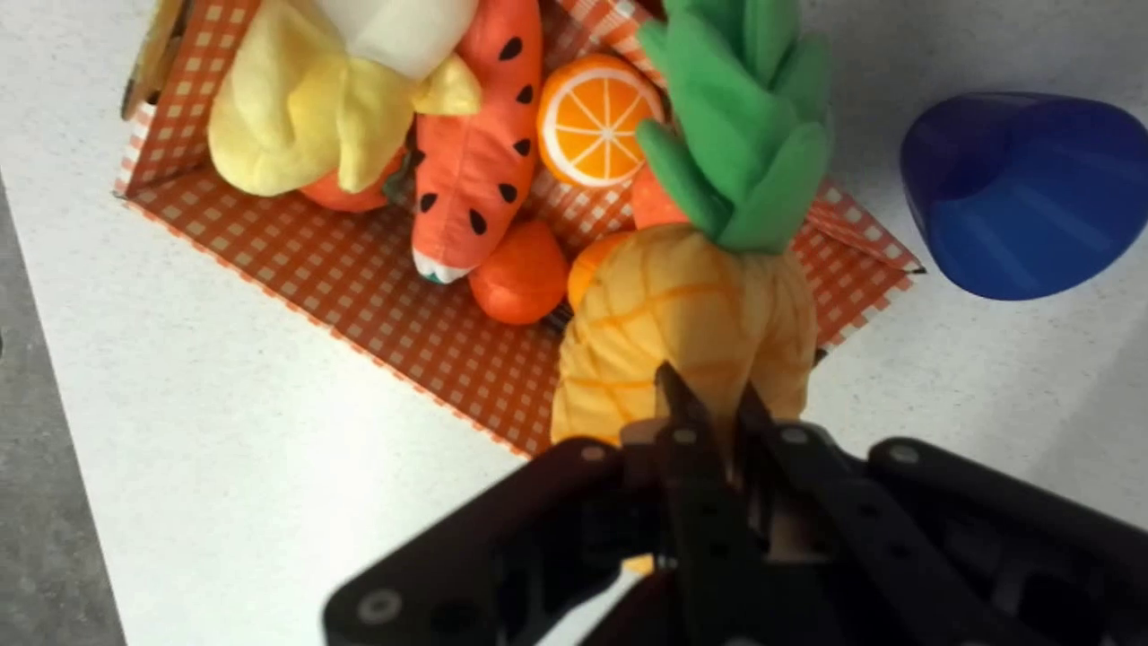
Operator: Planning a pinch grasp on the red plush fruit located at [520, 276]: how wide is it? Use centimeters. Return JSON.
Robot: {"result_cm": 4.9}
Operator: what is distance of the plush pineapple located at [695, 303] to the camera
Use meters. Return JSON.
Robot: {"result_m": 0.157}
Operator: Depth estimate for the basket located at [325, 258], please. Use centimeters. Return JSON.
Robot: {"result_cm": 29.6}
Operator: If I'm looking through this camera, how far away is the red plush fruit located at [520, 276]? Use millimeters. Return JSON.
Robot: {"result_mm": 307}
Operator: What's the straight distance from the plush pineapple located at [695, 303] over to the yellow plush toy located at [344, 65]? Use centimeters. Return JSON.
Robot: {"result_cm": 15.7}
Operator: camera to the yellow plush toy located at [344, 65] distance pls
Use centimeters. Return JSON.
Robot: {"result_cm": 23.1}
